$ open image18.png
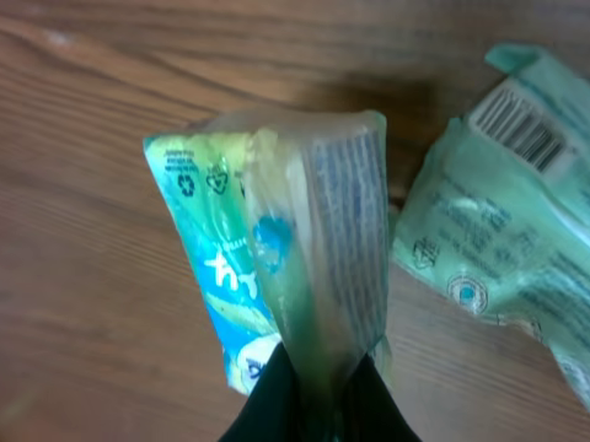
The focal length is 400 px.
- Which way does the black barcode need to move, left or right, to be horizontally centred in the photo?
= left
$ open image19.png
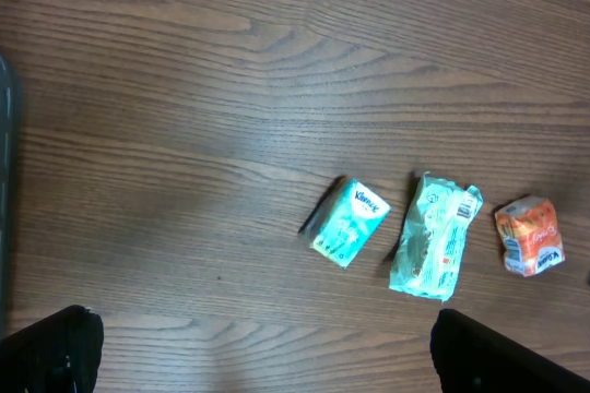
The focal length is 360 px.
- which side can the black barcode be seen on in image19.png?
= right
